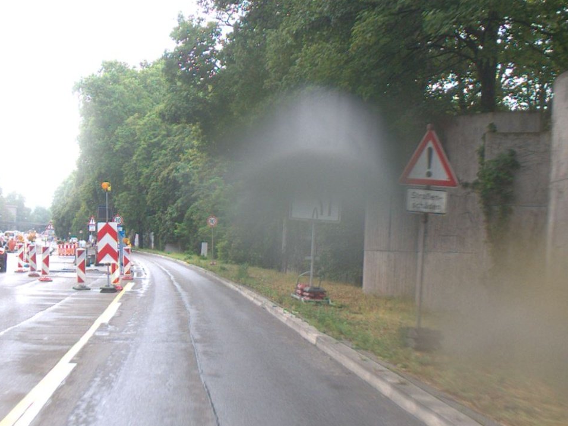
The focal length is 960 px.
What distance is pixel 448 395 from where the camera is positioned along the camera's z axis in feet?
29.9

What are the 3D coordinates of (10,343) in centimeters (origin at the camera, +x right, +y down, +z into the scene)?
(-406, 184, 1396)

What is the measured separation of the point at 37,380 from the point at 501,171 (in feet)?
42.7

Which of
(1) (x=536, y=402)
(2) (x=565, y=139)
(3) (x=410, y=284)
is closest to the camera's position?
(1) (x=536, y=402)

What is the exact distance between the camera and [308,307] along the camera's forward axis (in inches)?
764

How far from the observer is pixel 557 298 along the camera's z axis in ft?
46.7

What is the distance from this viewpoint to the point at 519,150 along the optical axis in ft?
68.4

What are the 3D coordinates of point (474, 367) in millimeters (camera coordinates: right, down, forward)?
(2091, 1623, 10713)

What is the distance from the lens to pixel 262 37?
35197 millimetres

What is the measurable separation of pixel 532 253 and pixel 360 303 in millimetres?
4265

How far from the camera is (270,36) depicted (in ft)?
107

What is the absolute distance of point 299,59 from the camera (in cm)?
2684

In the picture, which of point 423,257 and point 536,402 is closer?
point 536,402

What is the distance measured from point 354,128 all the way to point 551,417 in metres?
15.0

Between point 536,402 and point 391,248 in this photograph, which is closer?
point 536,402

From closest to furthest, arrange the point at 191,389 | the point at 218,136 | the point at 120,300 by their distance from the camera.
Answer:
the point at 191,389 → the point at 120,300 → the point at 218,136

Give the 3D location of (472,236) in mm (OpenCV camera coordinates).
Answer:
(4225, 519, 21983)

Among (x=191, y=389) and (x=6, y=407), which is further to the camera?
(x=191, y=389)

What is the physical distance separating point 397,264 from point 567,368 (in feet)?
49.0

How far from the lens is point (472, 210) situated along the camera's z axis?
22019mm

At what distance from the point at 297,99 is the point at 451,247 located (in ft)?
16.0

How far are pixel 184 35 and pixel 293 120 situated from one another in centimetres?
2194

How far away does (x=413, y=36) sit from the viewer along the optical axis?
26034 mm
